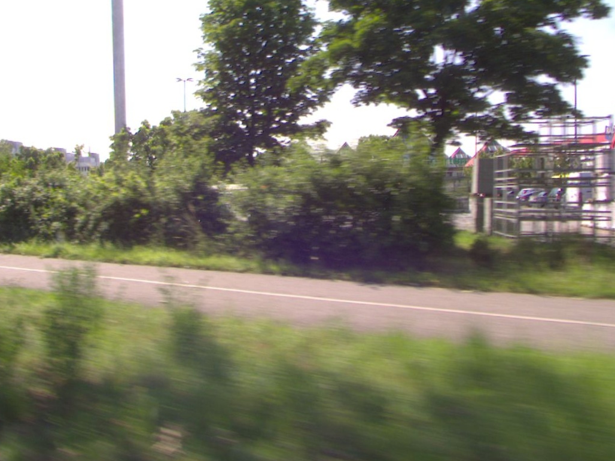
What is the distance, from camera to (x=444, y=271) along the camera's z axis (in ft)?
34.5

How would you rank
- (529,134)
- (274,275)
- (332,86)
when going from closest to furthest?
1. (274,275)
2. (332,86)
3. (529,134)

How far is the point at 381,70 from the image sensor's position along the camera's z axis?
1341 centimetres

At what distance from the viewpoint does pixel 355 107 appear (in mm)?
18133

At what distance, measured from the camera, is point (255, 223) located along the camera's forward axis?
41.6 feet

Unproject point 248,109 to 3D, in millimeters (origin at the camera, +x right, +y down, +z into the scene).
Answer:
(-1987, -3900, 19464)

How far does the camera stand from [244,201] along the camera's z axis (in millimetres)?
12250

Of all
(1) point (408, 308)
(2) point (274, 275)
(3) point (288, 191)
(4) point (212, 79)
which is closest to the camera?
(1) point (408, 308)

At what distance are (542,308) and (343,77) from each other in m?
8.84

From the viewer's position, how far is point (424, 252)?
10355 millimetres

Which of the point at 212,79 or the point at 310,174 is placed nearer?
the point at 310,174

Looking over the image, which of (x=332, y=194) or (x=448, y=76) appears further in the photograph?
(x=448, y=76)

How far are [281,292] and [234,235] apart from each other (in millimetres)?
5535

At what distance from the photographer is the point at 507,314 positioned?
295 inches

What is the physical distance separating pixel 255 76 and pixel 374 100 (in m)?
4.84

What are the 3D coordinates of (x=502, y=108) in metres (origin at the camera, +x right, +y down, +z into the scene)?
(5.29, -3.23, 16.64)

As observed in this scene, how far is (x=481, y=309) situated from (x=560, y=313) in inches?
35.4

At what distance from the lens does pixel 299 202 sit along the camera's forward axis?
11497mm

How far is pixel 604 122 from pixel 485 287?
11072mm

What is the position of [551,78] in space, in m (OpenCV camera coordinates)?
(5.80, -3.51, 14.66)

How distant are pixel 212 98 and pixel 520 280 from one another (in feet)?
45.4

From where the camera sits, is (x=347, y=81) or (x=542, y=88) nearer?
(x=542, y=88)

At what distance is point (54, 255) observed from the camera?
1379 centimetres
